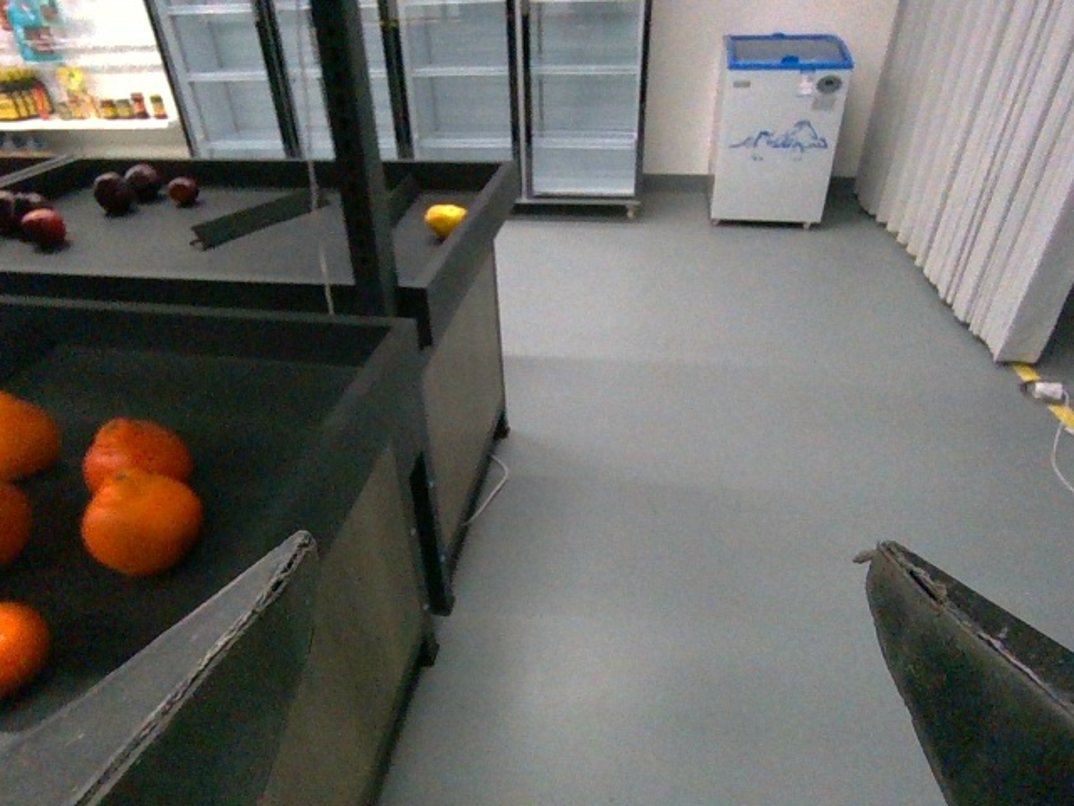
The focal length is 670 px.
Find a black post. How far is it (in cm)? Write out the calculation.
Pixel: (344, 153)
Edges: (335, 160), (378, 153)
Apparent size = √((378 − 335)² + (160 − 153)²) = 44 px
Actual size ≈ 5.4 cm
Distance from the camera = focal length × actual size ÷ apparent size = 670 × 5.4 ÷ 44 = 82.2 cm
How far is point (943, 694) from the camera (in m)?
0.08
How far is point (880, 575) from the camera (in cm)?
9.8
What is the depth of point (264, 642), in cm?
8.2
